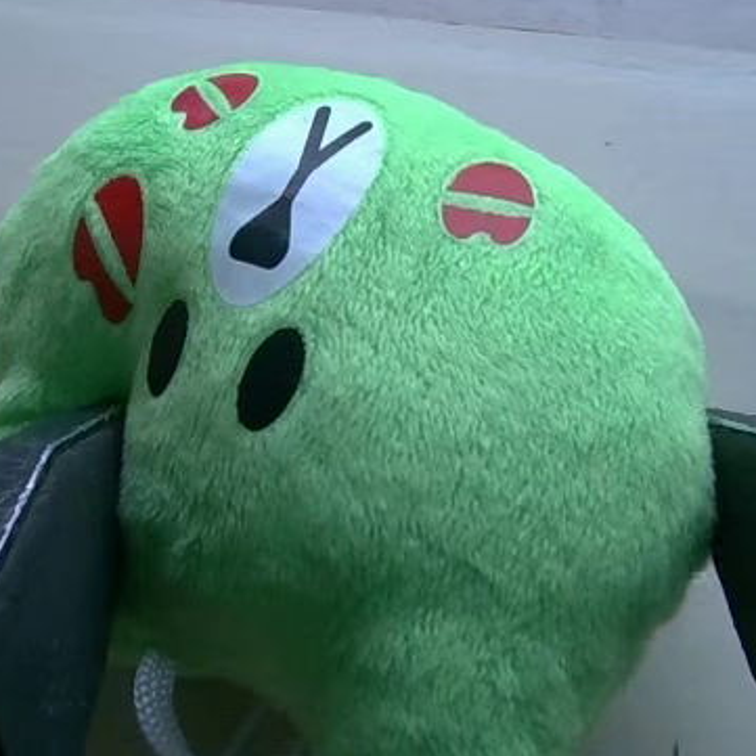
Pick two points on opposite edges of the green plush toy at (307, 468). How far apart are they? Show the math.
Physical size ≈ 8.2 cm
Endpoints: (146, 734), (507, 139)
Size in pixels = √((507 - 146)² + (734 - 139)²) = 696 px
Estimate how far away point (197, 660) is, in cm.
8.4
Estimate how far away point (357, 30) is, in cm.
13.9
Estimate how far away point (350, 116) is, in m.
0.095
